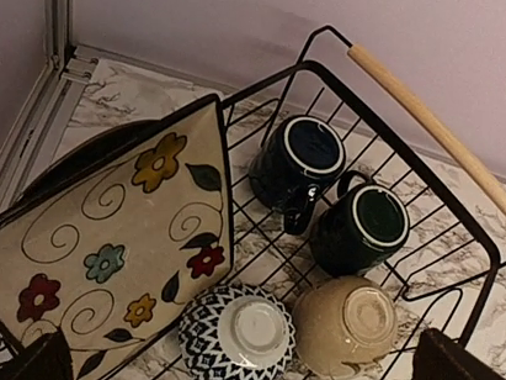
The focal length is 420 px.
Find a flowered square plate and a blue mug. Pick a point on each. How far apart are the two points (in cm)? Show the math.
Flowered square plate: at (101, 258), depth ≈ 28.3 cm
Blue mug: at (298, 163), depth ≈ 41.1 cm
Difference across the image ≈ 17.2 cm
Depth difference = 41.1 - 28.3 = 12.8 cm
Distance = √(difference across the image² + depth difference²) = √(17.2² + 12.8²) = 21.4 cm
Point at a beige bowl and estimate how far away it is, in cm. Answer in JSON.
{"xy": [345, 320], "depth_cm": 35.5}
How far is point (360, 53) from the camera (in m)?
0.402
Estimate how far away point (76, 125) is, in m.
0.487
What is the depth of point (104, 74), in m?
0.540
